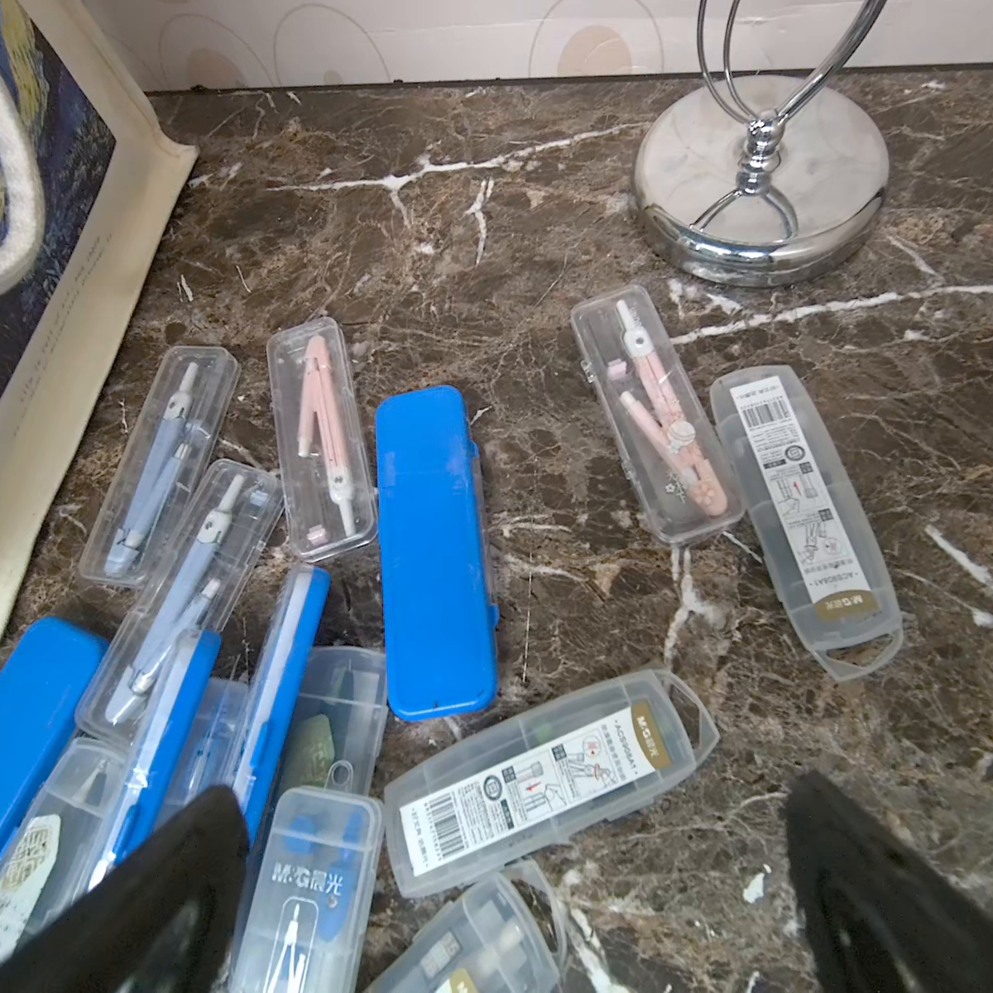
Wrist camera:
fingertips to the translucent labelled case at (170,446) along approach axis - 0.234 m
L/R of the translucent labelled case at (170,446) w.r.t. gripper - Left
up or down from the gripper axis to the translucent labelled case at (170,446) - Down
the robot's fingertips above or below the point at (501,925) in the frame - Above
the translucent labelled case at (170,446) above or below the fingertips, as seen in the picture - Above
